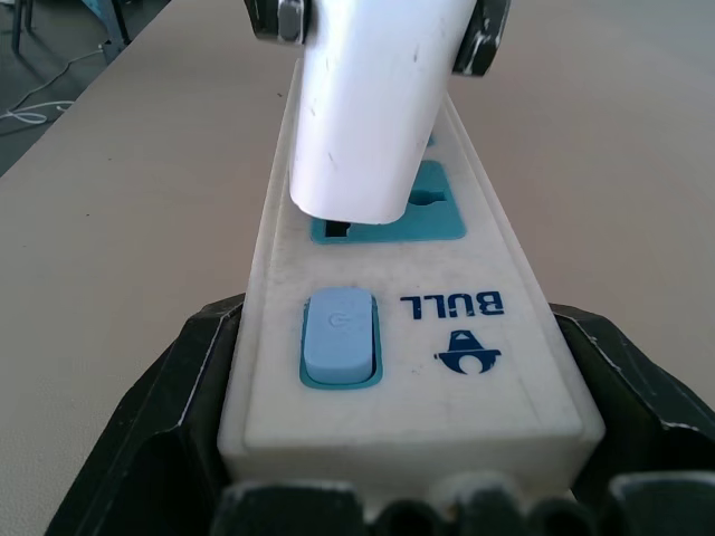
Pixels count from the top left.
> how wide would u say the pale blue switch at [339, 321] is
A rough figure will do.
1 cm
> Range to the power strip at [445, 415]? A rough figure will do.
7 cm
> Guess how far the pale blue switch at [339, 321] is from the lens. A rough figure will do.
7 cm
